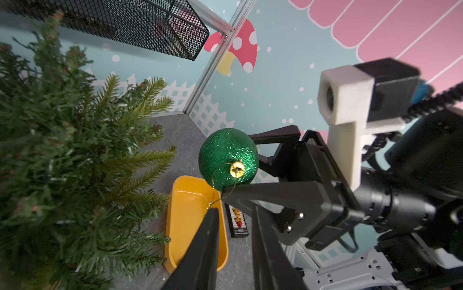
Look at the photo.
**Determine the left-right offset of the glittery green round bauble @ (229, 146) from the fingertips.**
left by 0.003 m

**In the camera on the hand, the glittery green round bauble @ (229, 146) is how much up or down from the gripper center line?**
up by 0.024 m

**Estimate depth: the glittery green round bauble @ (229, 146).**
0.134 m

